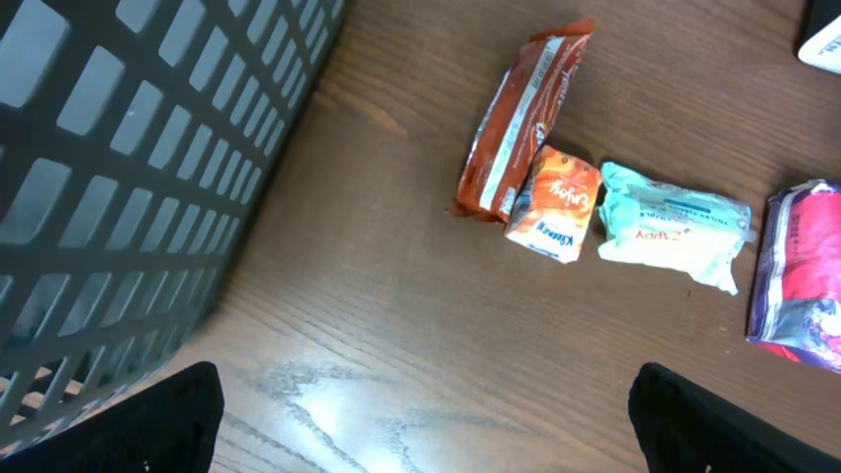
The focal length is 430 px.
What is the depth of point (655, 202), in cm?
31.0
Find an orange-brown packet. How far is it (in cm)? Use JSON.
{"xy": [521, 116], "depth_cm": 31.2}
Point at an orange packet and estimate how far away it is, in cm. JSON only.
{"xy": [556, 201], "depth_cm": 30.5}
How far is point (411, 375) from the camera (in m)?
0.33
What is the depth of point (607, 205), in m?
0.32
